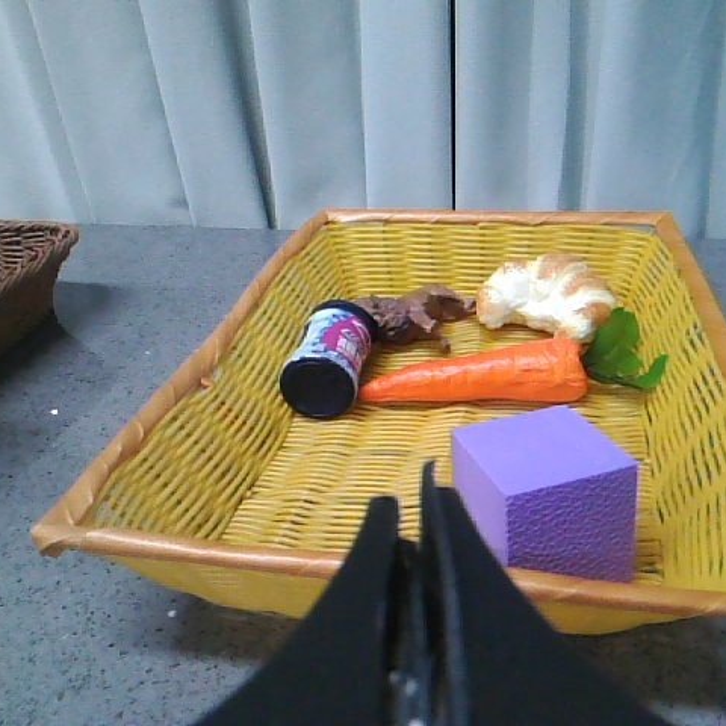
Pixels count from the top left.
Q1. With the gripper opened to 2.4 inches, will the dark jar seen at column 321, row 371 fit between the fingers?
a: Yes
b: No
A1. a

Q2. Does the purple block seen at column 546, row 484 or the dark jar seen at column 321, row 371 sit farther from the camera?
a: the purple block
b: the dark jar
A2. b

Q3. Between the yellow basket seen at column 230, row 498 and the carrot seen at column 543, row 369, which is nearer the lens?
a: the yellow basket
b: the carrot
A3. a

